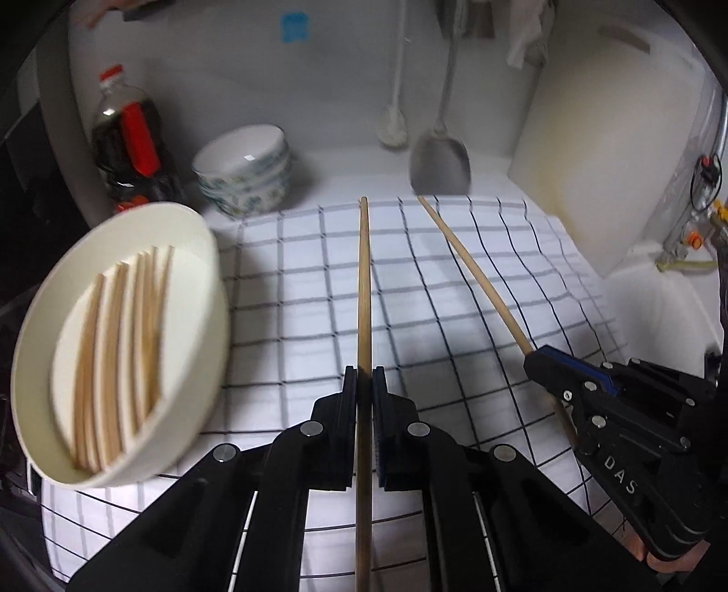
the metal spatula at (x=439, y=160) to the checked cloth at (x=455, y=319) depth separation (centimetres): 6.8
the brush at (x=394, y=123) distance to camera (centimetres): 33.8
camera depth of the cream oval dish at (x=200, y=255) (centimetres): 24.5
the wooden chopstick at (x=364, y=283) / the metal spatula at (x=439, y=160) distance (centimetres): 25.9
